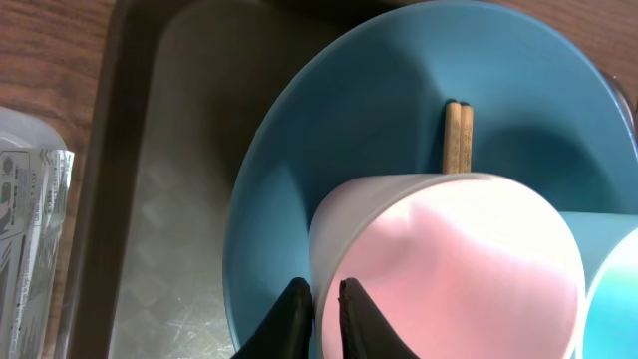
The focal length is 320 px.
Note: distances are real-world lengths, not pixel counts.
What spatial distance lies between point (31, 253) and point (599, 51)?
32.3cm

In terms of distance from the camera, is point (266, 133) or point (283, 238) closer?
point (266, 133)

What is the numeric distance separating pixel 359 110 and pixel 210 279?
0.107 metres

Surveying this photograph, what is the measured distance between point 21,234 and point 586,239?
0.185 meters

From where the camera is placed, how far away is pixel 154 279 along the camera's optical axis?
0.477 feet

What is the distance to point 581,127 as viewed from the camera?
0.160 metres

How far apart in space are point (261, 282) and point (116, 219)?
69 mm

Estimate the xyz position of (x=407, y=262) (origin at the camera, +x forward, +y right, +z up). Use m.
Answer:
(0.148, 0.039, -0.038)

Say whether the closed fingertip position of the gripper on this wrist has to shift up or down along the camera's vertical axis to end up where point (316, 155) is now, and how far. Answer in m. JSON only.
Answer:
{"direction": "up", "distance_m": 0.045}

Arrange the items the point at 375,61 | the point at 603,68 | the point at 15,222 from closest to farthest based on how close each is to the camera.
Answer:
the point at 15,222
the point at 375,61
the point at 603,68

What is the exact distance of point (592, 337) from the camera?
14.5cm

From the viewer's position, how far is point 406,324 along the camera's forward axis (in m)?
0.133

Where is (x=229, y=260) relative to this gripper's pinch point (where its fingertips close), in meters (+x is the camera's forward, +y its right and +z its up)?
(0.012, -0.029, 0.007)

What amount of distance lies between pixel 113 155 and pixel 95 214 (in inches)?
1.03

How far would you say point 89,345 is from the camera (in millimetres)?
138

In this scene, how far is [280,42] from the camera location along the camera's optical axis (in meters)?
0.156

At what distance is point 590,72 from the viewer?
14.2 centimetres

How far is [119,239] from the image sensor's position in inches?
5.52

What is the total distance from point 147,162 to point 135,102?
0.026 m

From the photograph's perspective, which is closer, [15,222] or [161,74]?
[15,222]

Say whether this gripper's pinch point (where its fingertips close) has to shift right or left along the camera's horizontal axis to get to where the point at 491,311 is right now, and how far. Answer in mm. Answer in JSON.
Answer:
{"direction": "right", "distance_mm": 65}

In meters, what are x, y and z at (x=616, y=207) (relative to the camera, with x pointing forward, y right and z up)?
(0.164, 0.151, -0.014)

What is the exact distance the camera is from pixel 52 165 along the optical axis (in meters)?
0.115

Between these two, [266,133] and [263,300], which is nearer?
[266,133]

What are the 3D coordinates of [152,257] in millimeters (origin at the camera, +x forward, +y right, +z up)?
(145, -76, -35)

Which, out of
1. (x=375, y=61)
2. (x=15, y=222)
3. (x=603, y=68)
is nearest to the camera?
(x=15, y=222)

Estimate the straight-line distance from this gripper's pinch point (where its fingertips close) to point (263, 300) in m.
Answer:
0.052
